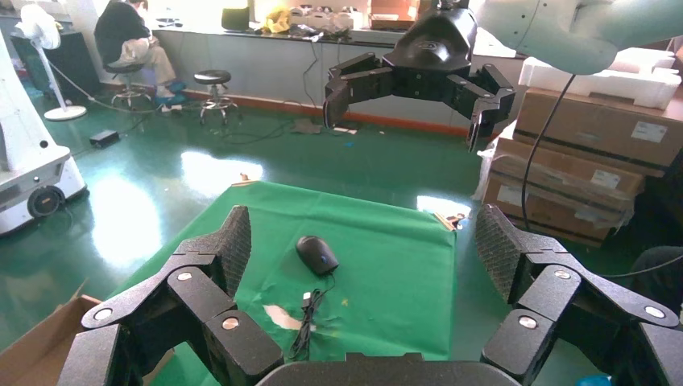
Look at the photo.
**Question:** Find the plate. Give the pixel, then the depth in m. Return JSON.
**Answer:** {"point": null, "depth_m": null}

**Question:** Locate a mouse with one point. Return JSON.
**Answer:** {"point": [315, 254]}

